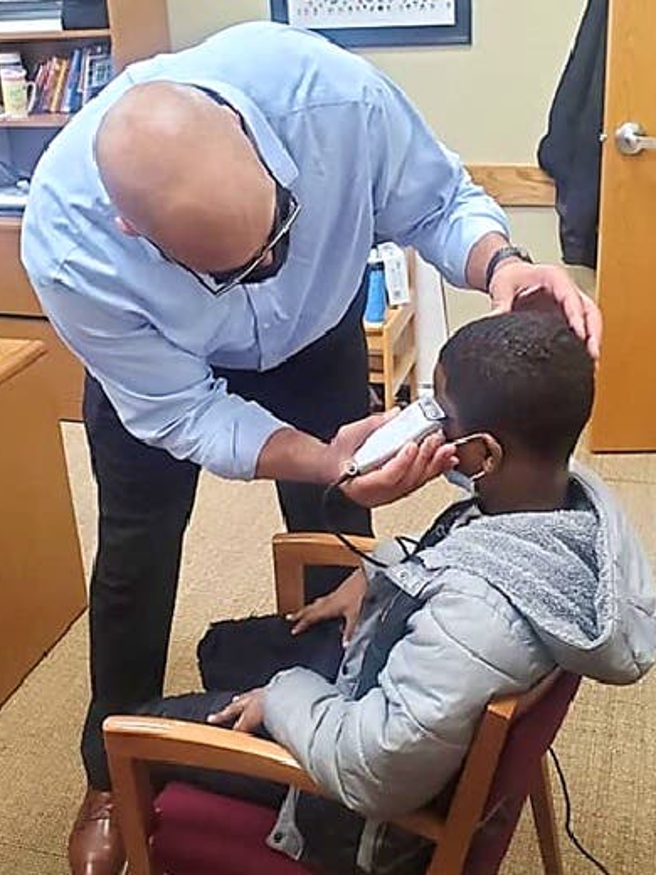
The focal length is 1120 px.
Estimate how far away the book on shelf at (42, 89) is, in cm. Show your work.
Endpoints: (51, 57), (36, 114)
Physical size ≈ 16.7 cm
Size in the image = sqrt((51 - 36)^2 + (114 - 57)^2) = 59 px
Distance from the camera = focal length * physical size / size in the image = 1120 * 16.7 / 59 = 317.0 cm
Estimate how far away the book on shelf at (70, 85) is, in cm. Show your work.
Endpoints: (79, 50), (66, 113)
Physical size ≈ 17.9 cm
Size in the image = sqrt((79 - 66)^2 + (113 - 50)^2) = 64 px
Distance from the camera = focal length * physical size / size in the image = 1120 * 17.9 / 64 = 313.2 cm
